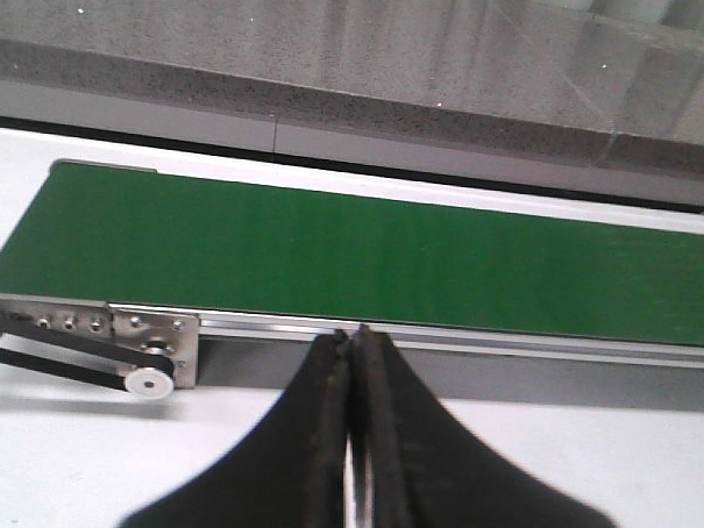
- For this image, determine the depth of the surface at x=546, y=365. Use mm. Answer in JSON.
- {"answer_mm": 469}
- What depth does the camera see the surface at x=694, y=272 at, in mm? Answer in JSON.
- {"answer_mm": 481}
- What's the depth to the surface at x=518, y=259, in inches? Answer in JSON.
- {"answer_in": 17.8}
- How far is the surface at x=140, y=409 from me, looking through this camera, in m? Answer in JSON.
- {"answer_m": 0.373}
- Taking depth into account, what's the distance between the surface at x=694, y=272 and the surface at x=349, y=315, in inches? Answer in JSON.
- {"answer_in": 12.1}
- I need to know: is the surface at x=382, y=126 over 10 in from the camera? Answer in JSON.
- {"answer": true}
